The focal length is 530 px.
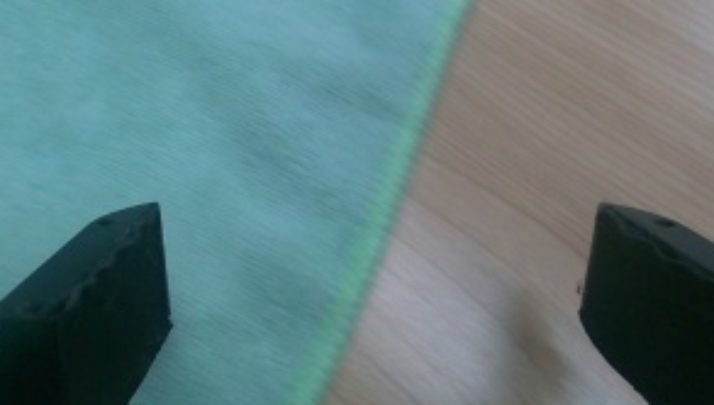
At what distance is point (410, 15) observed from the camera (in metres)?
0.156

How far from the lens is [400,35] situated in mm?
153

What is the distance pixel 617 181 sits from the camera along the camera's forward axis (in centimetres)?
13.4

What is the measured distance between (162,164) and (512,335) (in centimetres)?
9.4

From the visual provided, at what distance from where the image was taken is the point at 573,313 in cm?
12.1

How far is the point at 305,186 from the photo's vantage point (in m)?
0.132

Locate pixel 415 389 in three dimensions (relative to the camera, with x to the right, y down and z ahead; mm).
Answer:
(12, 39, 113)

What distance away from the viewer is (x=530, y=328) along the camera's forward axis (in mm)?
119

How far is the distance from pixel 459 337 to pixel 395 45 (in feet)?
0.271

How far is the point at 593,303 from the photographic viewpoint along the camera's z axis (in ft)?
0.304

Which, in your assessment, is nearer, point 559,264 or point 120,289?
point 120,289

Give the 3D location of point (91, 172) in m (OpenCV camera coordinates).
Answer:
(-0.069, -0.008, 0.133)

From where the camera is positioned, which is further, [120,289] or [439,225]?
[439,225]

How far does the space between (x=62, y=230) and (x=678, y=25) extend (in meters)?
0.177

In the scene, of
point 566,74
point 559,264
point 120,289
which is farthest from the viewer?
point 566,74

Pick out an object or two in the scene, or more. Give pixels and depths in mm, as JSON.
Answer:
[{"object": "cloth", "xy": [115, 79], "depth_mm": 145}]

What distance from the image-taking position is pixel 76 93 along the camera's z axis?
0.468 ft
